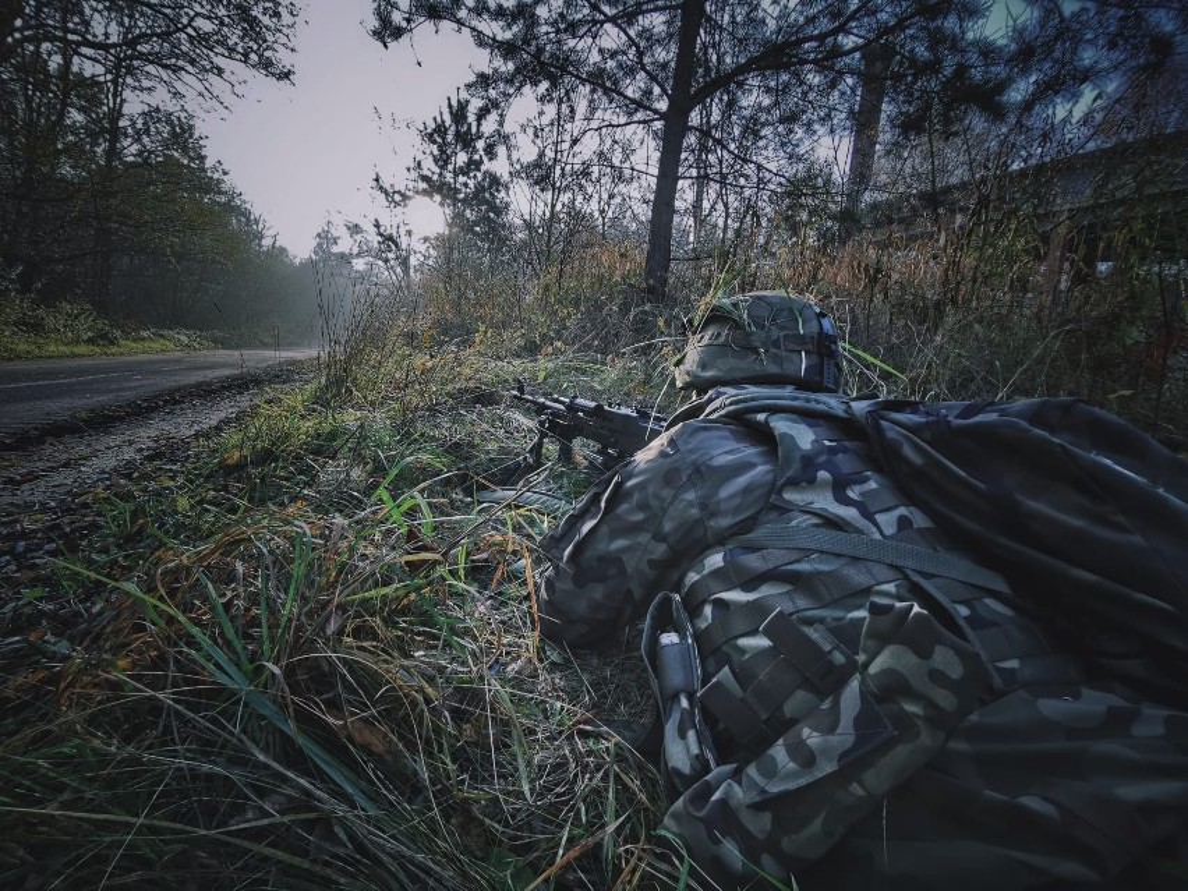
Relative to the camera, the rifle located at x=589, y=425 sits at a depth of 1.219 m.
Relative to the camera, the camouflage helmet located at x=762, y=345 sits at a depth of 0.877 m.
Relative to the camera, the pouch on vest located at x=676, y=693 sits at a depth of 0.632 m.
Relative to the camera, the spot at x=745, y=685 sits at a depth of 0.590 m.
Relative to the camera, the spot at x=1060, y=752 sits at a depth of 0.477 m.
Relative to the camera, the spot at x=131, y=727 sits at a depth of 0.596 m.
